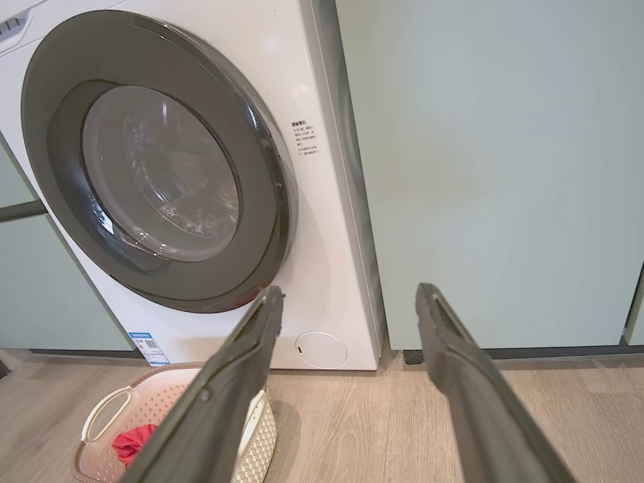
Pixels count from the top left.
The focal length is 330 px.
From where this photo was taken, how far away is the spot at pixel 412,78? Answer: The camera is 409 millimetres from the spot at pixel 412,78.
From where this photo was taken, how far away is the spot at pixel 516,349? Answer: The camera is 600 millimetres from the spot at pixel 516,349.
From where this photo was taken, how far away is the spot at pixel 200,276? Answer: The camera is 628 millimetres from the spot at pixel 200,276.
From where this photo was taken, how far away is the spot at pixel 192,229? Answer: The camera is 642 millimetres from the spot at pixel 192,229.
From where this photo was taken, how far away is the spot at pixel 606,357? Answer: The camera is 614 millimetres from the spot at pixel 606,357.
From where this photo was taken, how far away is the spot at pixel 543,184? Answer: The camera is 438 millimetres from the spot at pixel 543,184.
